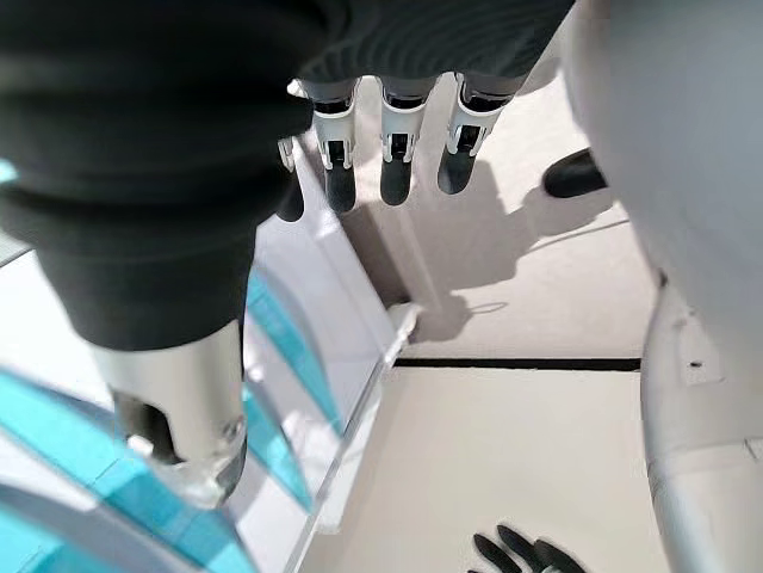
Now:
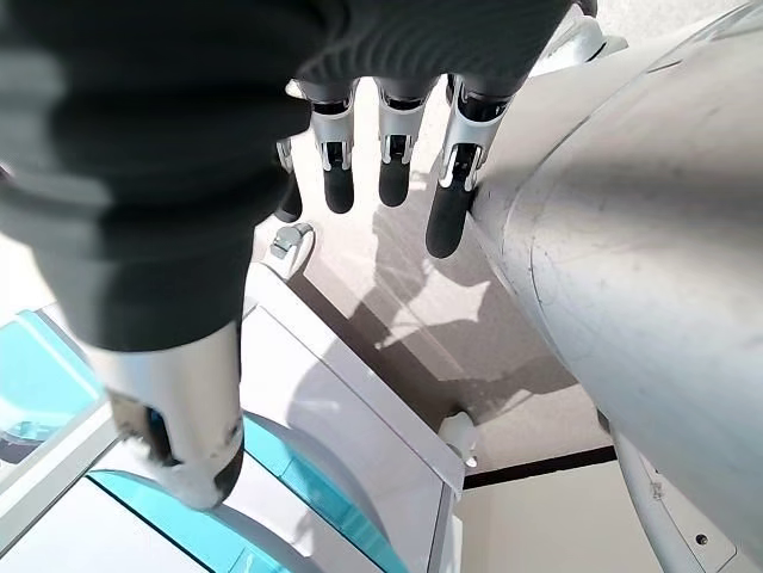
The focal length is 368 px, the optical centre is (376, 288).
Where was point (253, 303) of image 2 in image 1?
hidden
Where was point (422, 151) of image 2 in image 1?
hidden
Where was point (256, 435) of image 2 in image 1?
hidden
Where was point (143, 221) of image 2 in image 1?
on the gripper
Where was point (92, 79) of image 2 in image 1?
on the gripper
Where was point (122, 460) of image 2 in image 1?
hidden
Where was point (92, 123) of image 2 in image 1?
on the gripper
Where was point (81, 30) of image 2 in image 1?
on the gripper
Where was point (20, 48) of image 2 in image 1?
on the gripper
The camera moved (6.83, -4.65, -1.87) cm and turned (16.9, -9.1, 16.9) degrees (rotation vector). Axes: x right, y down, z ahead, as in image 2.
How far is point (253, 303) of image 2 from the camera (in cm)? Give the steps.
In image 1: hidden, so can't triangulate
Depth: about 59.6 cm
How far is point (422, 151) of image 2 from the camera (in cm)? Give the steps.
In image 1: hidden, so can't triangulate
Depth: about 64.2 cm
